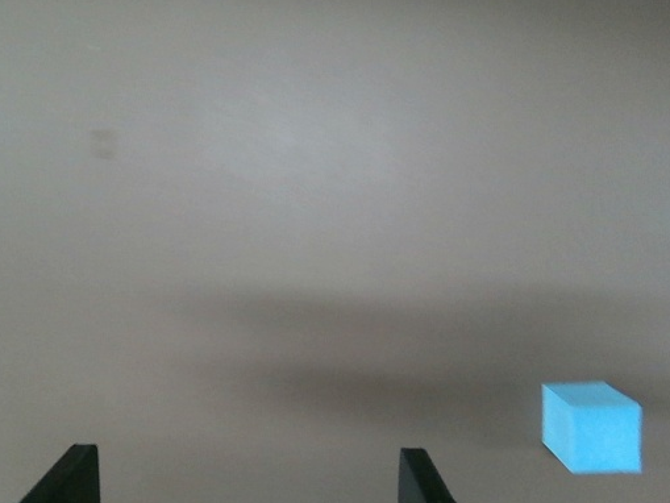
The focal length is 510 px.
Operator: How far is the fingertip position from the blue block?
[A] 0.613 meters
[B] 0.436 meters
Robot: B
